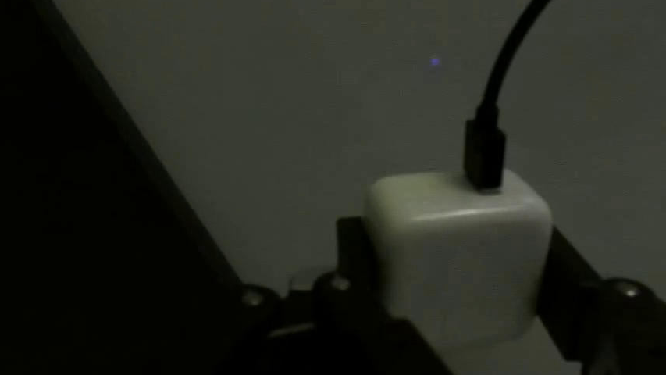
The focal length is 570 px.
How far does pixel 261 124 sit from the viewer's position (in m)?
0.22

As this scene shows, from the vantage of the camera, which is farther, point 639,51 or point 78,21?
point 78,21

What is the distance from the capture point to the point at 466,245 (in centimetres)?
14.1

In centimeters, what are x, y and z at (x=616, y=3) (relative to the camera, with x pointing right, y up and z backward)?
(9.0, 5.8, -18.0)

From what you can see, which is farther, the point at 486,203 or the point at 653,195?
the point at 653,195

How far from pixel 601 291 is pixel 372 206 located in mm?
58

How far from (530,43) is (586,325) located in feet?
0.33

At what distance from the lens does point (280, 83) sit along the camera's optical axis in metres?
0.21

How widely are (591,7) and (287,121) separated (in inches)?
4.36

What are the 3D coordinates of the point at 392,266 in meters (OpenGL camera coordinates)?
(0.015, -0.020, -0.142)

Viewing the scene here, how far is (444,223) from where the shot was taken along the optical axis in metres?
0.14

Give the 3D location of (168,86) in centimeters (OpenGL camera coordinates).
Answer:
(-6.5, 4.0, -22.7)

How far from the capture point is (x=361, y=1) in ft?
0.66

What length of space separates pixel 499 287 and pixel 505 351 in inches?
2.94

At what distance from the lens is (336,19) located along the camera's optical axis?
20.4cm

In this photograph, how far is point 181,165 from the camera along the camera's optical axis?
0.763 ft

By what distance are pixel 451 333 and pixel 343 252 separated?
0.04 meters

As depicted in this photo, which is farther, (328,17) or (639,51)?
(328,17)

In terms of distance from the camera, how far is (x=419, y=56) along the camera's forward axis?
0.20 meters

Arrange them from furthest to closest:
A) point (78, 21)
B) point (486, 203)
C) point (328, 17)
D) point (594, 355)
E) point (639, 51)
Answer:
point (78, 21) > point (328, 17) > point (639, 51) > point (486, 203) > point (594, 355)

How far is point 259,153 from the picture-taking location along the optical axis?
222mm

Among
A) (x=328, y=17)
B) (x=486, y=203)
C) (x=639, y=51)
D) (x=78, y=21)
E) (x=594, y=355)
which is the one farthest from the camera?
(x=78, y=21)

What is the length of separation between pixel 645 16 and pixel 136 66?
0.602 ft
